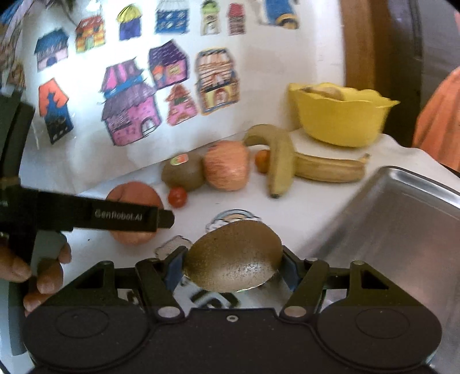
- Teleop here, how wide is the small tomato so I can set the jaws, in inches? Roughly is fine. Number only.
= 1
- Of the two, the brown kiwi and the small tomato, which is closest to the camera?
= brown kiwi
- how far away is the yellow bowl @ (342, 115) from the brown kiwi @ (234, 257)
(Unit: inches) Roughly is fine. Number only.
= 12
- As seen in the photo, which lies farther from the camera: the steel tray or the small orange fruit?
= small orange fruit
